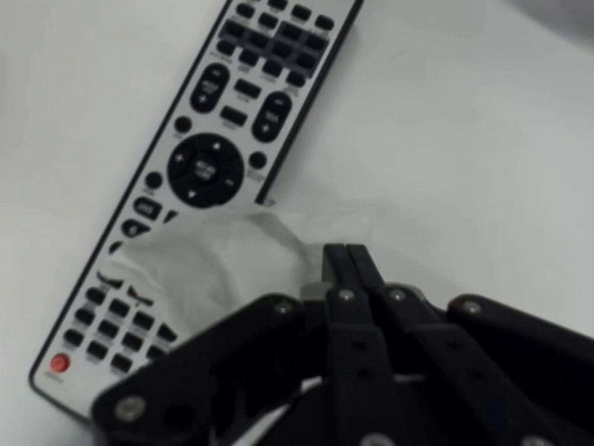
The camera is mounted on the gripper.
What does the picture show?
A black robotic gripper is over a white surface, near a silver and black remote control partly covered by a thin, whitish piece of tissue or cloth.
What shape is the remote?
The remote is a long, narrow rectangle with rounded corners.
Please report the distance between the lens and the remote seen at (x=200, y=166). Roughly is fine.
17 centimeters
